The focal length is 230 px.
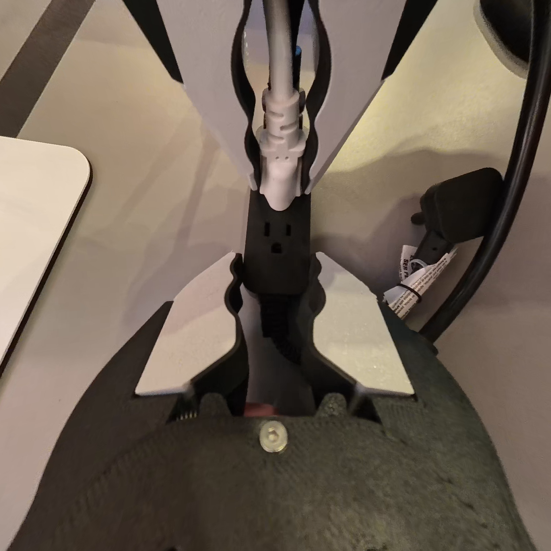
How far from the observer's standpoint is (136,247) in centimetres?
16.6

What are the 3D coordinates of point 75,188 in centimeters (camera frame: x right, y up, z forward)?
(-15.2, 6.7, 17.7)

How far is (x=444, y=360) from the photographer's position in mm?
138

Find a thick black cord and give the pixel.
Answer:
[530,149]

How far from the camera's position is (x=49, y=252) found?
16.3 centimetres

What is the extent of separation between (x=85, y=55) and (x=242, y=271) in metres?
0.274

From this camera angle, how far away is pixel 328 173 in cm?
17.4

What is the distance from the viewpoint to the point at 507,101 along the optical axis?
18.3 centimetres

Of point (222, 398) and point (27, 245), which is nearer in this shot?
point (222, 398)

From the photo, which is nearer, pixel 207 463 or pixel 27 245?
pixel 207 463

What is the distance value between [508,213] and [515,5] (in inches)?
8.71

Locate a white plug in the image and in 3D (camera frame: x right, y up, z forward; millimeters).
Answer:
(280, 173), at (3, 52, 119)

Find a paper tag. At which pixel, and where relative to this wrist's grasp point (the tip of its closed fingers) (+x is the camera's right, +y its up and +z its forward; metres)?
(417, 280), offset (0.078, -0.014, -0.015)

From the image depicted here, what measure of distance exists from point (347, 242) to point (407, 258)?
0.125 ft

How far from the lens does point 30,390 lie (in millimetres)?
145

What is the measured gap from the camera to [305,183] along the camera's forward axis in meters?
0.127

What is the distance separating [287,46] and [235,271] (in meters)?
0.091

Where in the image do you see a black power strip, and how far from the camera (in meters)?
[277, 238], 0.136 meters

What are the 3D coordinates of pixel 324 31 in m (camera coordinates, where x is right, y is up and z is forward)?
(0.015, 0.075, 0.071)

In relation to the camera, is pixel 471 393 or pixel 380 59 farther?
pixel 471 393

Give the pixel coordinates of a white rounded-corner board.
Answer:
(38, 208)

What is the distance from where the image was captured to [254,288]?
0.129 metres

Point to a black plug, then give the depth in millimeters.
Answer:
[465, 203], 117 millimeters
